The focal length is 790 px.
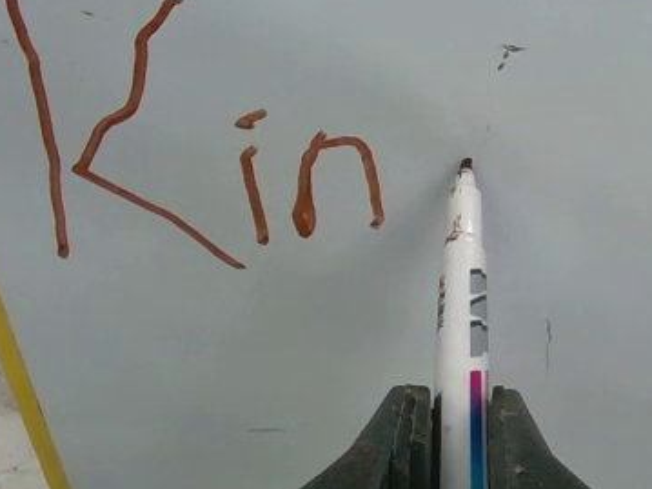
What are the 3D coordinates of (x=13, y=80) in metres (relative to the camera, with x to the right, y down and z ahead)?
(-0.069, -0.036, 0.200)

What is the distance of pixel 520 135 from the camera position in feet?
0.639

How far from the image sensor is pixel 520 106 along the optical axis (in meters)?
0.191

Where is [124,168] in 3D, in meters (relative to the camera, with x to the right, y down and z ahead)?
(-0.048, -0.018, 0.209)

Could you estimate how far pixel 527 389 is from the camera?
23.7 centimetres

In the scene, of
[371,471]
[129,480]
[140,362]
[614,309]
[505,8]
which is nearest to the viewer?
[371,471]

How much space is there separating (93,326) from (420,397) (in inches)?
5.06

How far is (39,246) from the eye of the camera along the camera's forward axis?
8.80 inches

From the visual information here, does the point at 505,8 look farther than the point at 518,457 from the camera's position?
Yes

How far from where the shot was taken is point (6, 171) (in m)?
0.213

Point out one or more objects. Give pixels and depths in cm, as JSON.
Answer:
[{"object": "white marker", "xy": [462, 320], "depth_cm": 15.2}]

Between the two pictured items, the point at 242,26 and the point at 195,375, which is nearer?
the point at 242,26

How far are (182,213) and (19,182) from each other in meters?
0.039

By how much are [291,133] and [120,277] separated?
0.210 ft

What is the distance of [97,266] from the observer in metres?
0.225

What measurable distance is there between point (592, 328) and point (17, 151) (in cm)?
15.8

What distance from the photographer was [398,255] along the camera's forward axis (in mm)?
216

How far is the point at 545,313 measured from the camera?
0.222 metres
